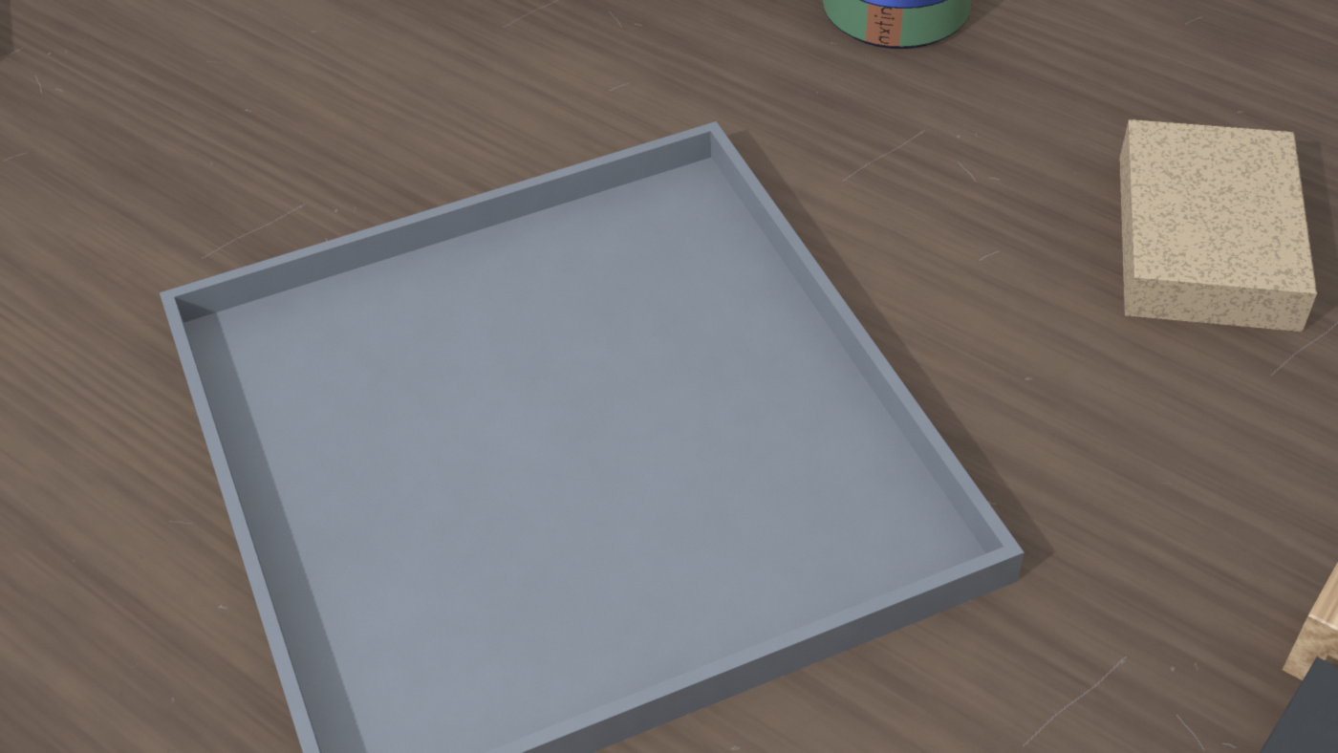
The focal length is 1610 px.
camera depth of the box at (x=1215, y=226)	76.3 centimetres
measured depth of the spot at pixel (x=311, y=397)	74.4 centimetres
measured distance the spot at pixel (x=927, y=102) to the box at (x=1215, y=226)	17.9 centimetres
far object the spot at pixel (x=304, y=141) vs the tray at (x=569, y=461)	the spot at pixel (x=304, y=141)
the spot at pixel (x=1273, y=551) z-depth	67.3 centimetres
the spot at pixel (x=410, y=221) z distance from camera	79.4 centimetres
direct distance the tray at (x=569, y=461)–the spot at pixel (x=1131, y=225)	29.3 centimetres
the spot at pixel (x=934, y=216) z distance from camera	81.4 centimetres
